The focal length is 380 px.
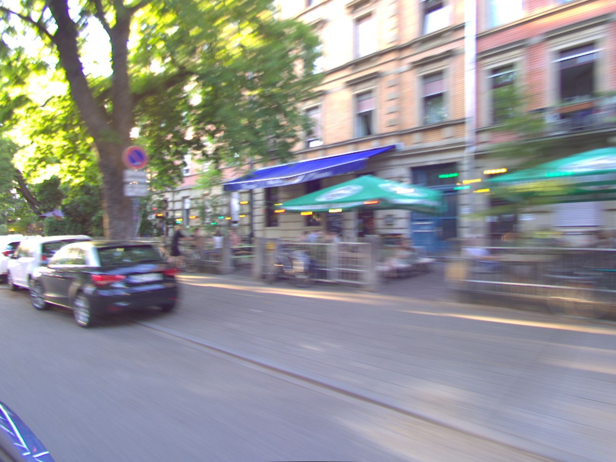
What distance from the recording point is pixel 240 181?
65.3ft

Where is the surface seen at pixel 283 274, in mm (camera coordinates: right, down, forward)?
(-690, 1201, 11011)

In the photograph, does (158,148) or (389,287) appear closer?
(389,287)

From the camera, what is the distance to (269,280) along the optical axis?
35.6ft

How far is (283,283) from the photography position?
1059 centimetres

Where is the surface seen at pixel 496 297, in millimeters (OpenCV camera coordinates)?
(3398, 1158, 6873)

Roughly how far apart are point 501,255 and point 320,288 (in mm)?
4076

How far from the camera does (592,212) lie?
11703 millimetres

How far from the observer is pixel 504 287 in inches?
325

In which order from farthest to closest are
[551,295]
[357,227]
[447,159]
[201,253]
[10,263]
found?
1. [357,227]
2. [447,159]
3. [201,253]
4. [10,263]
5. [551,295]

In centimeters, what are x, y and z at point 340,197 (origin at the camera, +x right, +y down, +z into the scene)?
(90, -89, 1034)

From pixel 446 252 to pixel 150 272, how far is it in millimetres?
11543

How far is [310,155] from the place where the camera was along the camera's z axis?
19.1 metres

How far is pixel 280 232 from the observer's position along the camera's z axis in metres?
20.7

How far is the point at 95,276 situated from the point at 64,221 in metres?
23.6

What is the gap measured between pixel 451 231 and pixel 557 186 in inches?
358

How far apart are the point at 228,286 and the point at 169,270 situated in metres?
3.39

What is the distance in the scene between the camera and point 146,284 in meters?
6.75

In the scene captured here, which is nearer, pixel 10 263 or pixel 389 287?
pixel 389 287

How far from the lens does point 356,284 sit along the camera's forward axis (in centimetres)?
927

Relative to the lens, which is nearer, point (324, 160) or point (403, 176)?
point (403, 176)

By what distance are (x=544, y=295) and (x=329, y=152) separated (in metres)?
12.4

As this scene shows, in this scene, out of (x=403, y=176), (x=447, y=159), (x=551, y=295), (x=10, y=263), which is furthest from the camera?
(x=403, y=176)
